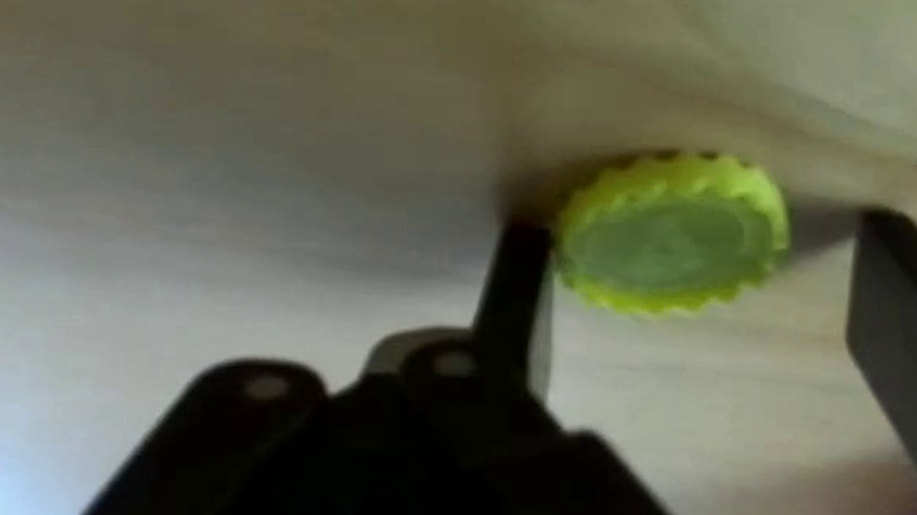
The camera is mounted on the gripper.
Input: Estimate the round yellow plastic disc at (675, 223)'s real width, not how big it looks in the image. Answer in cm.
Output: 3 cm.
